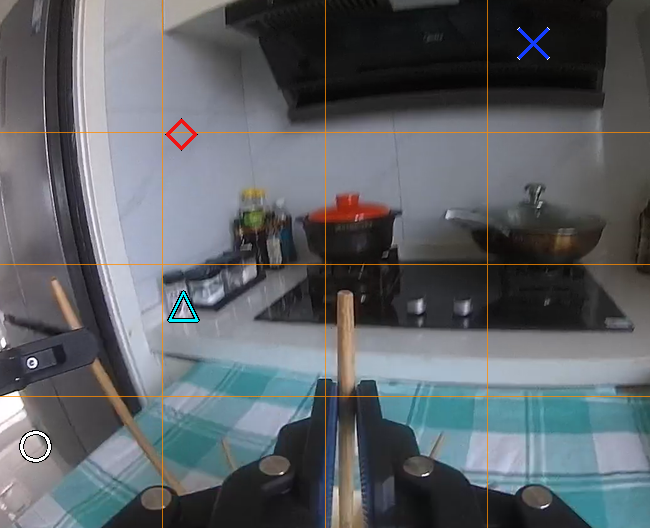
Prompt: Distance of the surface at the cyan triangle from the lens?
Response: approx. 32.9 inches

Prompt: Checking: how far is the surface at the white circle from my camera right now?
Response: approx. 58.6 inches

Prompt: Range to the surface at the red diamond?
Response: approx. 36.2 inches

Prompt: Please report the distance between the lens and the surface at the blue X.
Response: approx. 27.8 inches

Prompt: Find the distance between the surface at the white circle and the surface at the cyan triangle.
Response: approx. 67.0 inches

